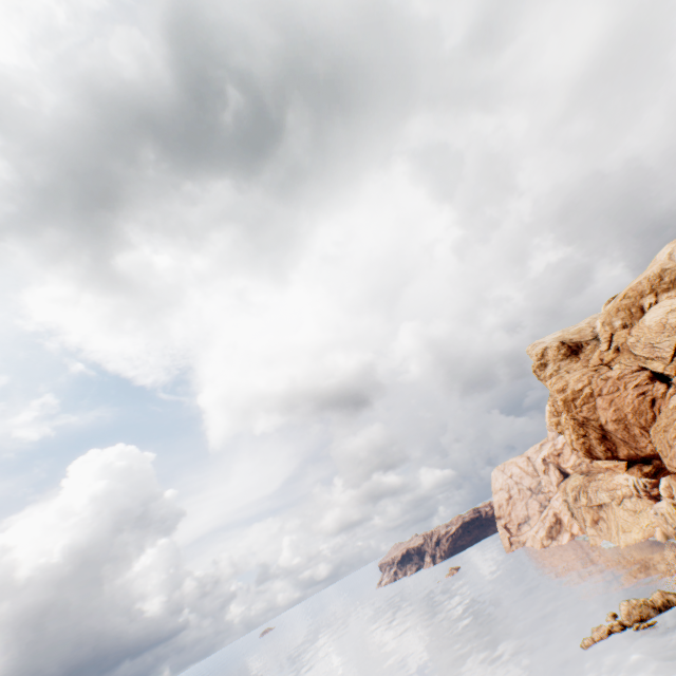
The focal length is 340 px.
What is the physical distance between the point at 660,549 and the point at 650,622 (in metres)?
28.1

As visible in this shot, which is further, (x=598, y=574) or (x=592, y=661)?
(x=598, y=574)

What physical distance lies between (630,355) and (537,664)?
5290cm

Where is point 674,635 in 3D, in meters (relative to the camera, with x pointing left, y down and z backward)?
(-45.97, 40.63, -46.19)

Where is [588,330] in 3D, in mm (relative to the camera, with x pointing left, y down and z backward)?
(-46062, -1455, -62062)

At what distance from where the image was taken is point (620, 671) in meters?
45.2

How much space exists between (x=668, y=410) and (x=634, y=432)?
93.3 ft

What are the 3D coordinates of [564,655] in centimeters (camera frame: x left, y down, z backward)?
(-3655, 5121, -5453)

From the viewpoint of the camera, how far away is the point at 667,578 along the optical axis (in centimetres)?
5978

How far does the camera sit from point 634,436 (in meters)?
44.4

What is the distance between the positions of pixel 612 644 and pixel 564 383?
39168 mm

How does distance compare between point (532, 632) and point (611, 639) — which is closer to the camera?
point (611, 639)

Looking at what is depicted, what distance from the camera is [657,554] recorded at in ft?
229

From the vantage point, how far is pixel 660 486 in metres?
73.1

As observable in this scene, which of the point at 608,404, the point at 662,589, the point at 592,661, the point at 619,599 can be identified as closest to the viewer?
the point at 608,404

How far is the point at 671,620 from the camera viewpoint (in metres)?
49.2

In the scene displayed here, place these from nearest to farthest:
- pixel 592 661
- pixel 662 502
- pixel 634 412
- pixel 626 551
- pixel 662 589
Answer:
1. pixel 634 412
2. pixel 592 661
3. pixel 662 589
4. pixel 662 502
5. pixel 626 551

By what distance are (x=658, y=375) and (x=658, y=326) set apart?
7148mm

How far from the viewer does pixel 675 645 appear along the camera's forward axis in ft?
146

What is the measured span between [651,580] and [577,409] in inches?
1635

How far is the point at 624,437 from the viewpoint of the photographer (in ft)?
150

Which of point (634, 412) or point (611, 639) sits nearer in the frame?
point (634, 412)

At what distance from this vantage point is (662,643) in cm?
4588
